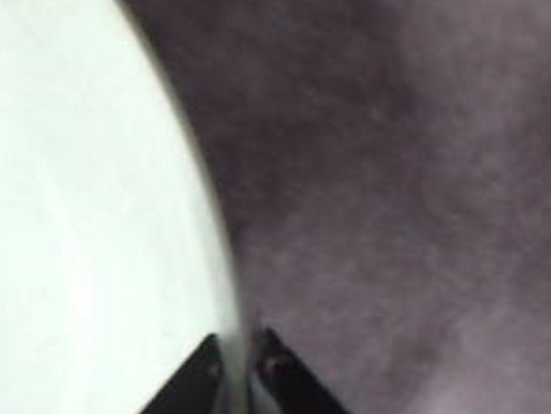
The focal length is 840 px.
How much distance separates the camera from the surface at <390, 77> in centimeters?
=> 14.7
Please tell me the depth of the surface at <289, 192> as seen from the camera. Measure in centimeters.
=> 15.9
Give me the direct distance from the surface at <390, 77> to the surface at <14, 371>. Measure in centimeters.
=> 9.2
For this photo, is the surface at <14, 371> or the surface at <488, 14> closer to the camera?
=> surface at <488, 14>
